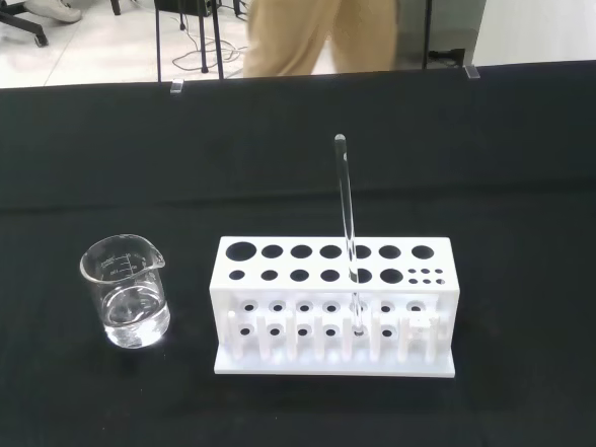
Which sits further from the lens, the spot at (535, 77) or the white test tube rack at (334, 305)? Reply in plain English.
Given the white test tube rack at (334, 305) and the spot at (535, 77), the farther one from the lens is the spot at (535, 77).
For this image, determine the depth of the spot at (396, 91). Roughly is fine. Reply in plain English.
The spot at (396, 91) appears at a camera distance of 101 cm.
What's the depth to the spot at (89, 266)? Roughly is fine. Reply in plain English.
Measured from the camera, the spot at (89, 266) is 60 cm away.
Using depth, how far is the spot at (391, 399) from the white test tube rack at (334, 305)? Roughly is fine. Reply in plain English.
The white test tube rack at (334, 305) lies at a distance from the spot at (391, 399) of about 10 cm.
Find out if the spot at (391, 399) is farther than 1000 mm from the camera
nope
